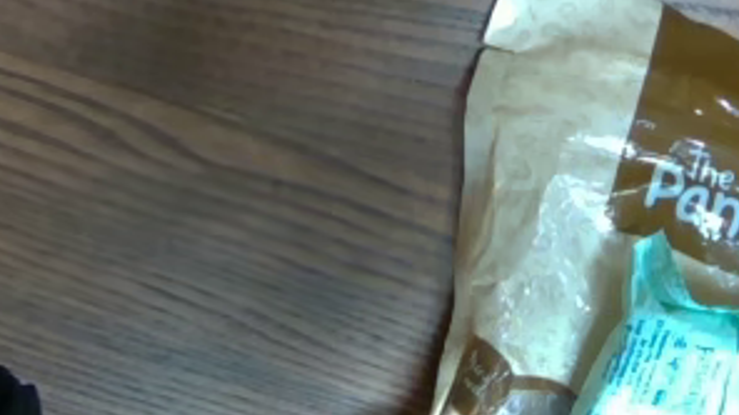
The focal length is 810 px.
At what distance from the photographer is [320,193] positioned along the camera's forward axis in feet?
0.787

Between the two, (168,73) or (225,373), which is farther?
(225,373)

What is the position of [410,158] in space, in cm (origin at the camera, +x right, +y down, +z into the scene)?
(1.2, -1.4, 23.5)

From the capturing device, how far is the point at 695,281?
20.5cm

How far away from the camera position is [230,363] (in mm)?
258

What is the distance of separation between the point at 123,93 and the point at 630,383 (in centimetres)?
15.8

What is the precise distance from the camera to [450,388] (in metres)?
0.226

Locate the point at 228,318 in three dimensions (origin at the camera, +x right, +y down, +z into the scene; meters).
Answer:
(-0.042, 0.033, 0.254)

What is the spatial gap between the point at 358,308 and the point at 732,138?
4.63 inches

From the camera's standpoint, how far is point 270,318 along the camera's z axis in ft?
0.829

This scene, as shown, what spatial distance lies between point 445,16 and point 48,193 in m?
0.128

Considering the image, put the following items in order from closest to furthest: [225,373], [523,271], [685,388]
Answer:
[685,388] → [523,271] → [225,373]

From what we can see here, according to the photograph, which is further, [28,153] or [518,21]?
[28,153]

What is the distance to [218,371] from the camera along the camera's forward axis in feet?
0.851

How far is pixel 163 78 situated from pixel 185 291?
65 millimetres

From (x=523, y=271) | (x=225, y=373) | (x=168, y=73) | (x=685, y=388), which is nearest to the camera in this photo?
(x=685, y=388)

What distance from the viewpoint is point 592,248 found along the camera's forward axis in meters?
0.208

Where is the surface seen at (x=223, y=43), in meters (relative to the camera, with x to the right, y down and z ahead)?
(-0.041, -0.046, 0.229)

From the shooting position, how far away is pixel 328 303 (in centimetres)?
25.0

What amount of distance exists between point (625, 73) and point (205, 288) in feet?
0.451

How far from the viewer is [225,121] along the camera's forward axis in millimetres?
235

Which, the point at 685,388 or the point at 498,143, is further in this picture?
the point at 498,143

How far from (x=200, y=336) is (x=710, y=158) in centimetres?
15.7
